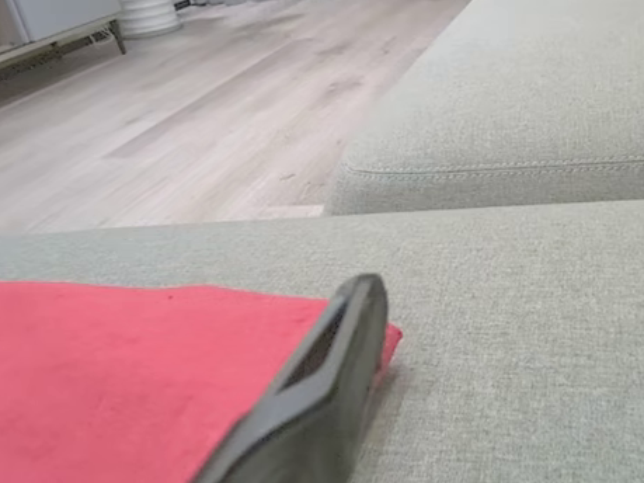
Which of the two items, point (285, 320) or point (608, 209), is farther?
point (608, 209)

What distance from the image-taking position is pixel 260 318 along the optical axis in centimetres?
26.1

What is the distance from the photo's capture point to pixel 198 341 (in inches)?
10.00

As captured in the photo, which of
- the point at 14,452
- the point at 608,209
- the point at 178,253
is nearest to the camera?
the point at 14,452

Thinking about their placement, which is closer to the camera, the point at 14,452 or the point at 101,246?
the point at 14,452

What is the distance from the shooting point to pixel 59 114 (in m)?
2.412

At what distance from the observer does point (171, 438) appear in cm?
22.3

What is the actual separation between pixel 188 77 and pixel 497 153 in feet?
6.975

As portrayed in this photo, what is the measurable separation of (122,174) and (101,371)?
5.175 ft

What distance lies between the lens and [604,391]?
0.229 meters

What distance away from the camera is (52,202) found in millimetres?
1706

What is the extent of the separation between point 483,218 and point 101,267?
0.720ft

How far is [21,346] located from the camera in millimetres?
275

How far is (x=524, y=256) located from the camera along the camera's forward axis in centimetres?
33.3

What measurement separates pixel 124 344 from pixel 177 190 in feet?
4.528

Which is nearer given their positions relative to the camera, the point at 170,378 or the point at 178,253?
the point at 170,378

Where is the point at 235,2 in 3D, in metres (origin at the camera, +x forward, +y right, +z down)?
(4.032, -0.454, -1.310)

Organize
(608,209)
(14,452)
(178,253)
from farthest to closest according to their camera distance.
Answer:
(178,253)
(608,209)
(14,452)

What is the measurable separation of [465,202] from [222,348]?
0.358 meters

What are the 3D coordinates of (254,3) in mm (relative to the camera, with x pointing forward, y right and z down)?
(3942, -344, -1282)

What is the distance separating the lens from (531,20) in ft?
2.748

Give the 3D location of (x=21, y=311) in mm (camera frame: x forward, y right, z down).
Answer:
(291, -106, 25)

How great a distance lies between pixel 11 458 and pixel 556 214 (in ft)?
0.915
